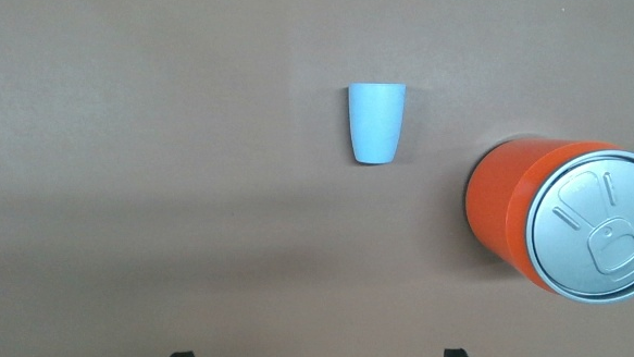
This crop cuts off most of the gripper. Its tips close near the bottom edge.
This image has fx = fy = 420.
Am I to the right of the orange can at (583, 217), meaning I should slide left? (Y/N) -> N
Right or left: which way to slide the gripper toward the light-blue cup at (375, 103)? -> Right for the light-blue cup at (375, 103).
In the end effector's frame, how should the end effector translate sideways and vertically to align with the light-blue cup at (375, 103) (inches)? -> Shift 2.0 in to the right and 5.6 in up.
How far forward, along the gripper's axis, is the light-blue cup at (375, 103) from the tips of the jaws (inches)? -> Something like 15.7 in.
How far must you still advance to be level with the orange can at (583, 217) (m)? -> That'd be 0.273 m.
